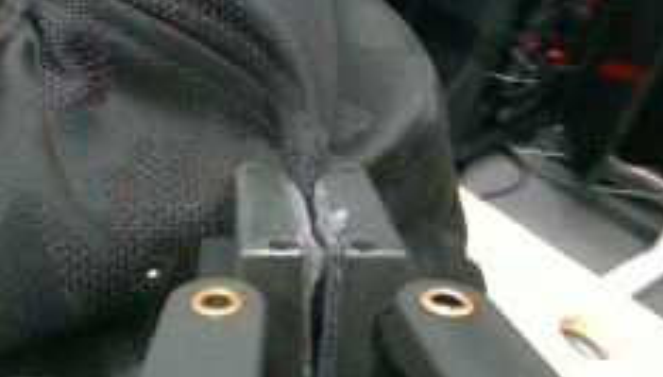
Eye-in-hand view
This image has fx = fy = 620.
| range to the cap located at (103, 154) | 10.3 centimetres |
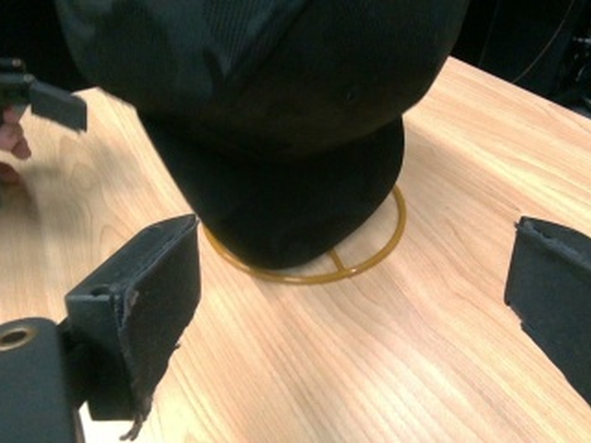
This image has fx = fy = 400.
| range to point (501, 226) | 30.2 centimetres |
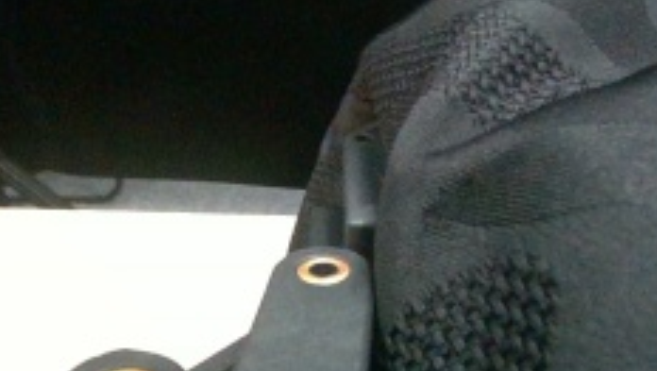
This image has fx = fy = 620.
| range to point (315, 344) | 6.9 centimetres |
